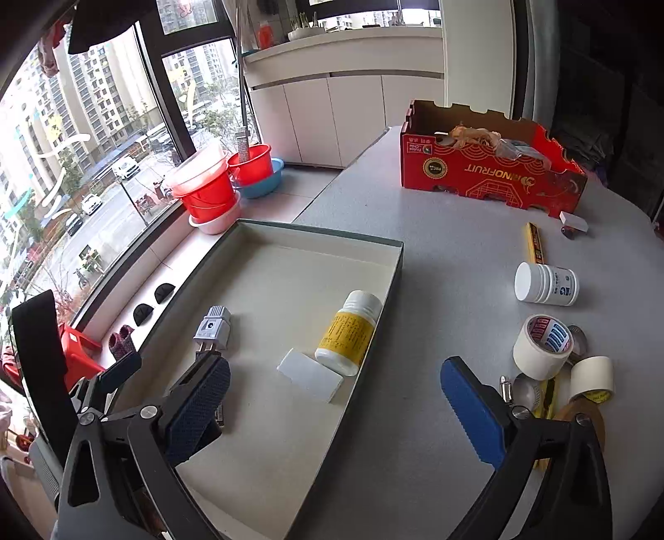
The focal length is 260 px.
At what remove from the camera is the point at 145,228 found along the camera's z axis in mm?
1159

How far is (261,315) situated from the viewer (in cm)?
24.2

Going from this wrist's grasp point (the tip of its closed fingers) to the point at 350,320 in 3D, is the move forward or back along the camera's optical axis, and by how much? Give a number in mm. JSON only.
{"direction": "forward", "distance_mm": 57}

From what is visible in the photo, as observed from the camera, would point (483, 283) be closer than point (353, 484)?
No

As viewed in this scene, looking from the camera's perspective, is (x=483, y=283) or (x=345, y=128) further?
(x=345, y=128)

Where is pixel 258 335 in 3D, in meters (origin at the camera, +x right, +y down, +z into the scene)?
(-0.071, 0.048, 0.228)

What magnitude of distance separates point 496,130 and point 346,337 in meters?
0.523

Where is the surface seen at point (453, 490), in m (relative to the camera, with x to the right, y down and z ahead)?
(0.086, 0.150, 0.126)

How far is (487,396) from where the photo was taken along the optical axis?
0.240ft

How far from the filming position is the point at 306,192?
1.367 m

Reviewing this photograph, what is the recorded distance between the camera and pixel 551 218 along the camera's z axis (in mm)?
274

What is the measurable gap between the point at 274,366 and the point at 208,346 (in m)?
0.069

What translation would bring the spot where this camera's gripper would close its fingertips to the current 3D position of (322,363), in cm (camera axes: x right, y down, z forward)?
(-1.1, 2.3, 5.8)

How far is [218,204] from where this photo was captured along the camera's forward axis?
1165 mm

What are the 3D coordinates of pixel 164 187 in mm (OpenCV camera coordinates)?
(-991, -563, 1176)

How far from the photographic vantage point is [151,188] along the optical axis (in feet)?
3.621

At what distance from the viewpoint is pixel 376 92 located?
0.909 m

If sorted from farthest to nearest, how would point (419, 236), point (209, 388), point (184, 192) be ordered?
point (184, 192) → point (419, 236) → point (209, 388)

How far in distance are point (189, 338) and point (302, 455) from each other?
16.5 cm

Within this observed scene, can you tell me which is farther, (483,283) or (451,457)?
(483,283)

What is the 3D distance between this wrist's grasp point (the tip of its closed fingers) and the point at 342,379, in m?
0.066

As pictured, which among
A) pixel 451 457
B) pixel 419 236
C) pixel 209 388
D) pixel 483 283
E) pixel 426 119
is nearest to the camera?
pixel 209 388

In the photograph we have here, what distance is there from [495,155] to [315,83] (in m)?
1.157

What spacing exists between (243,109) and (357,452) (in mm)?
1600

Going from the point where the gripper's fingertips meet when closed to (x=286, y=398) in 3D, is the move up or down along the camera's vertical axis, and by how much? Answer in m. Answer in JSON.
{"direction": "down", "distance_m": 0.055}

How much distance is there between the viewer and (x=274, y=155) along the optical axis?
1.537m

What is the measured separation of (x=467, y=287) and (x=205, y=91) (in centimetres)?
168.9
